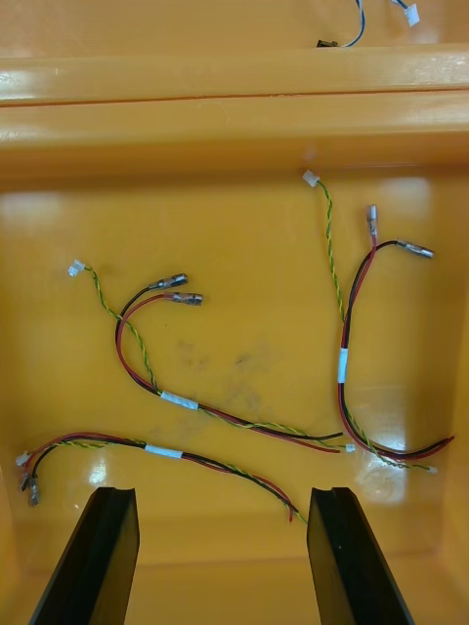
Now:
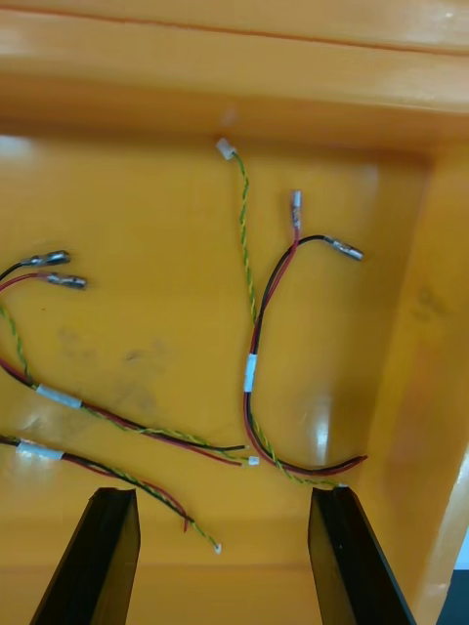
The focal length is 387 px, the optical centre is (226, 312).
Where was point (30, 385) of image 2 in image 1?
[156, 392]
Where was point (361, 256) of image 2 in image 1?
[431, 254]
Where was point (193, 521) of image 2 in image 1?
[298, 511]
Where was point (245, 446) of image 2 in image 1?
[342, 434]
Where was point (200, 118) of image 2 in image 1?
[298, 157]
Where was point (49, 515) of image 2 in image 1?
[170, 512]
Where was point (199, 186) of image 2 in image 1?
[291, 210]
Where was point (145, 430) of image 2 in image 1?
[252, 425]
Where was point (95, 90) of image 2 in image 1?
[236, 146]
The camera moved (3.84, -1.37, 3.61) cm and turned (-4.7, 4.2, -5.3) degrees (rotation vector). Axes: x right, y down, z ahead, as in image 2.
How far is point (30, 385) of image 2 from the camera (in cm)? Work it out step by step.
Match in image 1: (156, 392)
Lens distortion: small
Without the rotation = (156, 392) rotated by (4.7, -4.2, 5.3) degrees = (122, 352)
Shift in x = 122 - 30 = 92 px
Pixels from centre = 122 - 226 = -104 px
Depth = (focal length * move right - pixels from centre * move ahead) / shift = (387 * 3.84 - (-104) * 3.61) / 92 = (1486.08 - (-375.44)) / 92 = 1861.52 / 92 = 20.2 cm
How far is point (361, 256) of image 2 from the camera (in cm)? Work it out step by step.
Match in image 1: (431, 254)
Lens distortion: small
Without the rotation = (431, 254) rotated by (4.7, -4.2, 5.3) degrees = (404, 241)
Shift in x = 404 - 361 = 43 px
Pixels from centre = 404 - 226 = 178 px
Depth = (focal length * move right - pixels from centre * move ahead) / shift = (387 * 3.84 - 178 * 3.61) / 43 = (1486.08 - 642.58) / 43 = 843.5 / 43 = 19.6 cm
